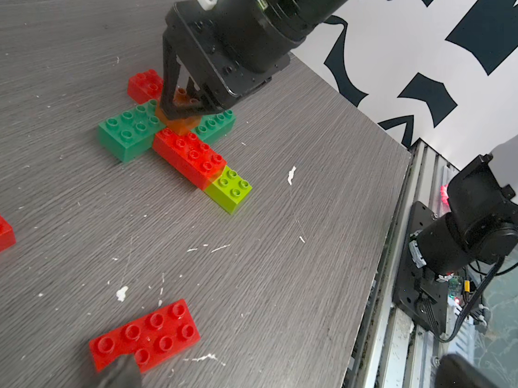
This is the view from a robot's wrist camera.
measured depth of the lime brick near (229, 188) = 32.2 centimeters
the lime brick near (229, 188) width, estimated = 3.3 centimeters
